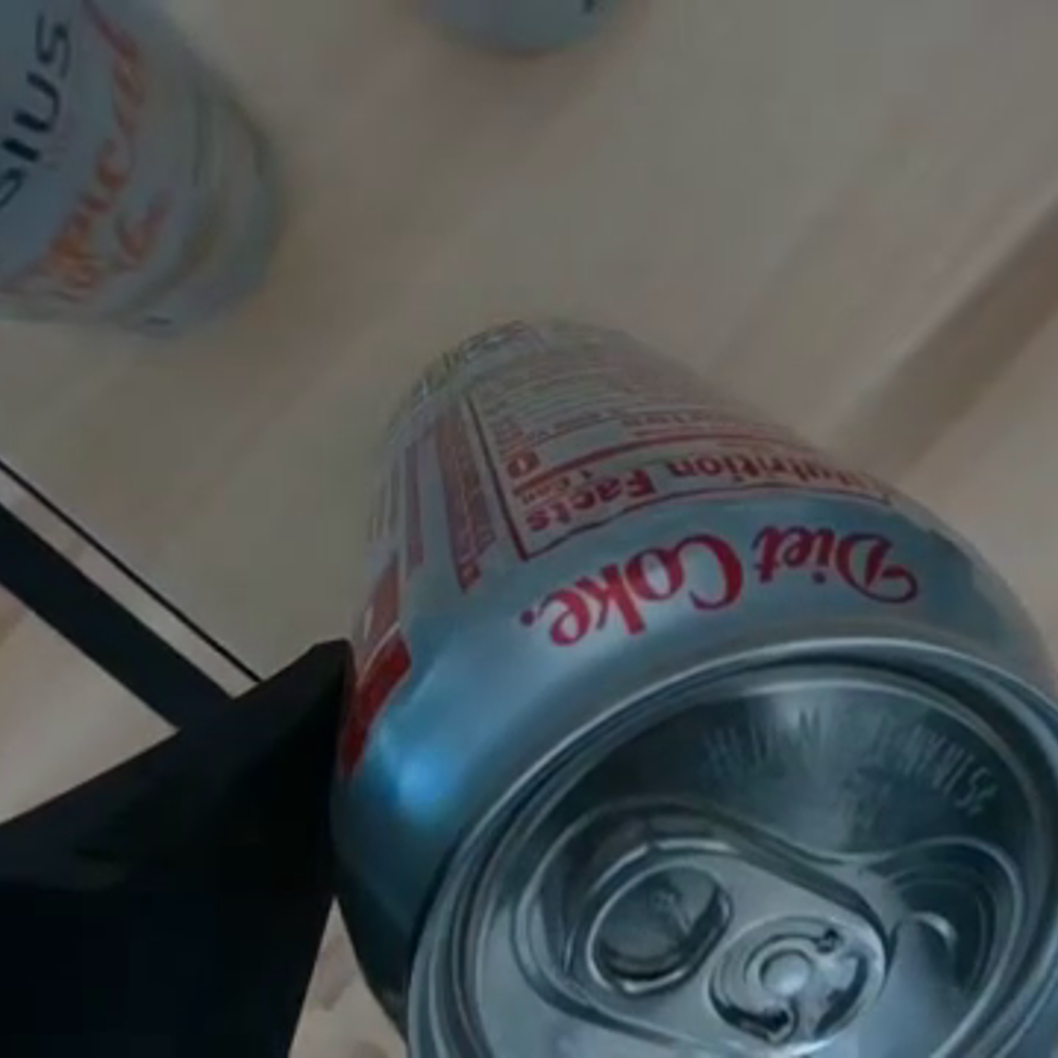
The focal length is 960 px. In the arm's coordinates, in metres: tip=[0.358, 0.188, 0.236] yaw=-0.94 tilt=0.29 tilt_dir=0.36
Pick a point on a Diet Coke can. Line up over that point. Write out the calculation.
Diet Coke can: at (703, 721)
Going straight down, the gripper lands at: (693, 704)
Offset right in the picture ≈ -0.007 m
Offset up in the picture ≈ 0.010 m
Picture right, in the arm's axes = (cos(yaw), sin(yaw)) = (cos(-0.94), sin(-0.94)) = (0.590, -0.808)
Picture up, in the arm's axes = (-sin(yaw), cos(yaw)) = (0.808, 0.590)
Move = offset right × picture right + offset up × picture up = -0.007 × (0.590, -0.808) + 0.010 × (0.808, 0.590) = (0.004, 0.012) m
Goal = tip + move = (0.358, 0.188) + (0.004, 0.012) = (0.362, 0.200) m
Length of the move = √(0.004² + 0.012²) = 0.013 m
Lined up to begin with (within 0.02 m)? 0.013 < 0.02, so yes
